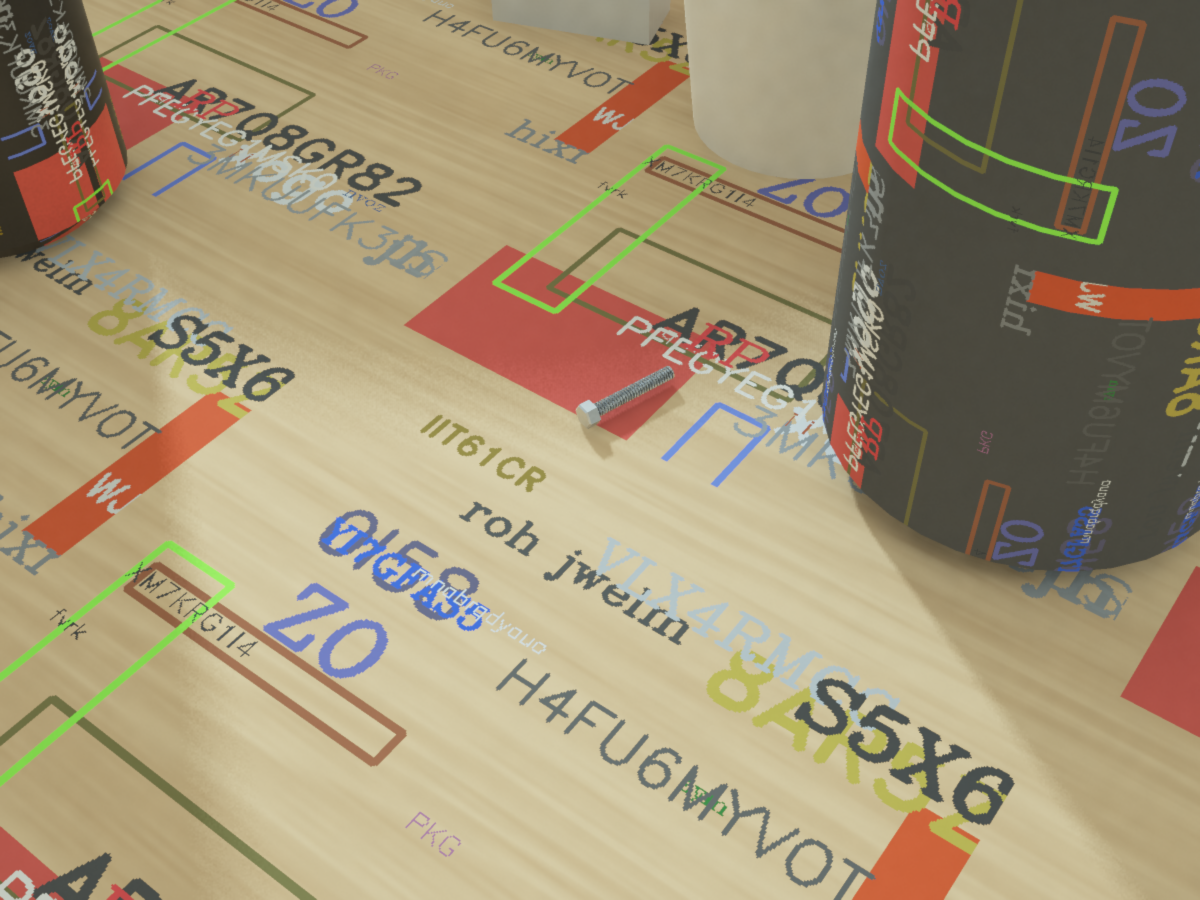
**Which is the more faraway one, the bolt at (620,397) or the spot at (960,146)?**
The bolt at (620,397).

**The spot at (393,537) from the bolt at (620,397), distance?**
5.4 centimeters.

**Is the spot at (393,537) more in the foreground than the spot at (456,813)?**
No.

